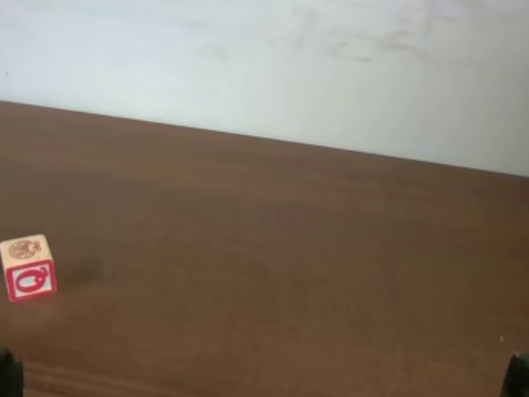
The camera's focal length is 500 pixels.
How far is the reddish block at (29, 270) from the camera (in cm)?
34.5
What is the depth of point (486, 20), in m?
0.55
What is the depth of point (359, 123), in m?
0.62
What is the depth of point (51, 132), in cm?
56.9
